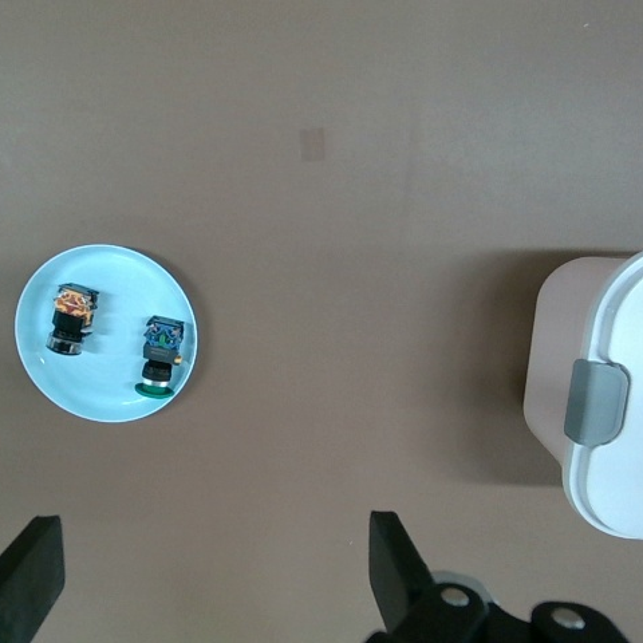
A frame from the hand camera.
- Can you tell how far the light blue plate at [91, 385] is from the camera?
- Roughly 55 cm
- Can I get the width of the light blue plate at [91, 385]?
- Roughly 18 cm
